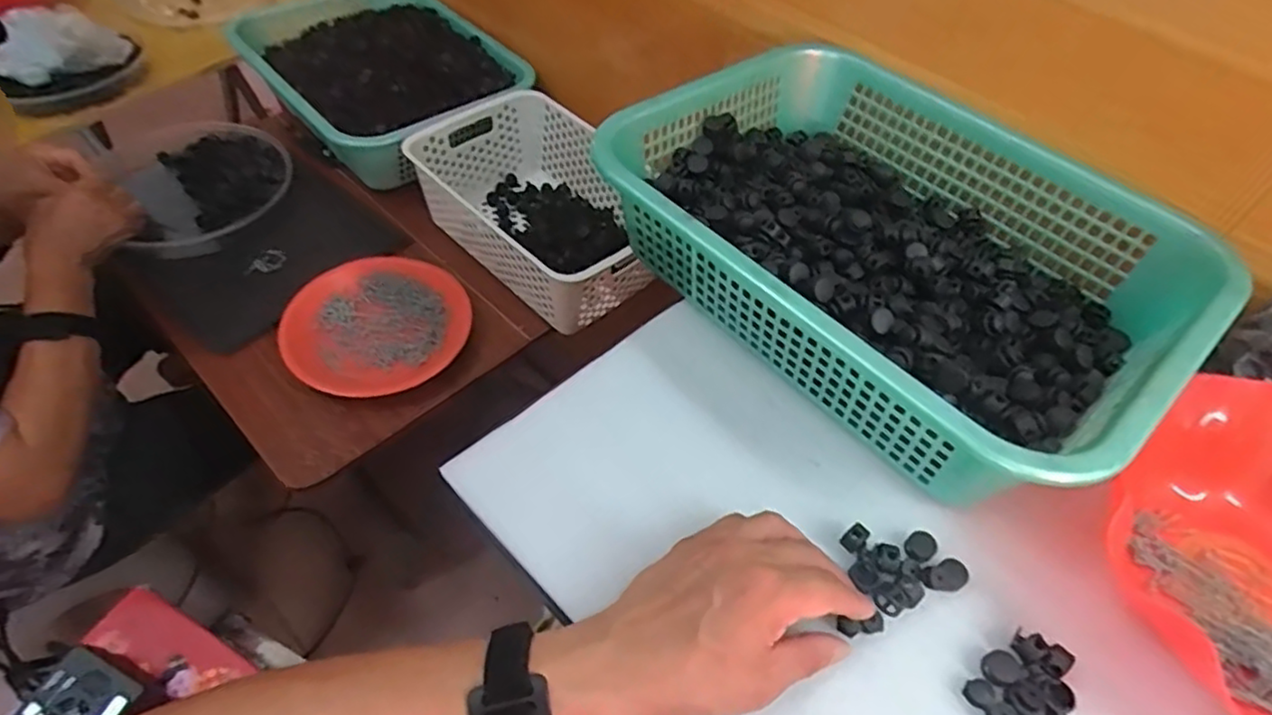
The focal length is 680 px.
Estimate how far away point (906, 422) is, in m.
0.457
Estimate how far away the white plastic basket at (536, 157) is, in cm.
83.1
